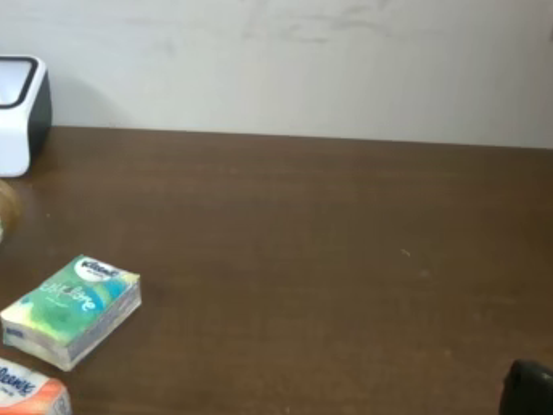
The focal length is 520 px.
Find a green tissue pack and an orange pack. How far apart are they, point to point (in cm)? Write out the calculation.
Green tissue pack: pixel (57, 324), depth ~ 30.4 cm
Orange pack: pixel (24, 399), depth ~ 26.3 cm
Offset in the image plane ~ 2.8 cm
Depth offset = 30.4 - 26.3 = 4.1 cm
Distance = sqrt(offset in the image plane**2 + depth offset**2) = sqrt(2.8**2 + 4.1**2) = 5.0 cm
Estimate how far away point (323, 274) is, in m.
0.399
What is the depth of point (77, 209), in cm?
46.7
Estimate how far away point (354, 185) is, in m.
0.527
